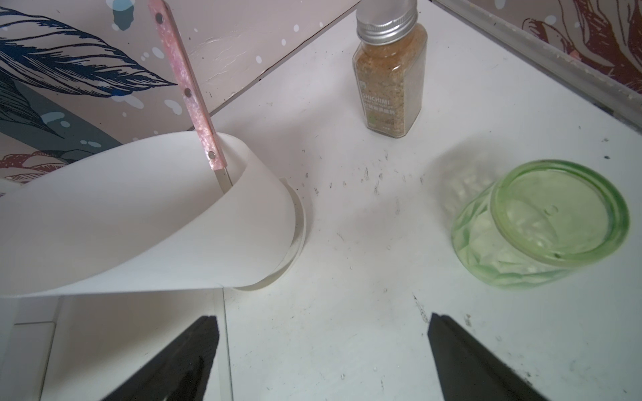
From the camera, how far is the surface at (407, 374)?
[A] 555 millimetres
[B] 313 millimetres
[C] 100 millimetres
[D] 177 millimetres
D
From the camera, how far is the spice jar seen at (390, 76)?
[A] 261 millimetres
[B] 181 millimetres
B
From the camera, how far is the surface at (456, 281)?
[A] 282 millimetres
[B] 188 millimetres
B
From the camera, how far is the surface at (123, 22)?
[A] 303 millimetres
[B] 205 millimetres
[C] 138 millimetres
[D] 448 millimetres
A
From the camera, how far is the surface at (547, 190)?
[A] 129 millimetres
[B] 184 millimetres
A
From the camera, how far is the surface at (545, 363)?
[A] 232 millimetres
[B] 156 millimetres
B
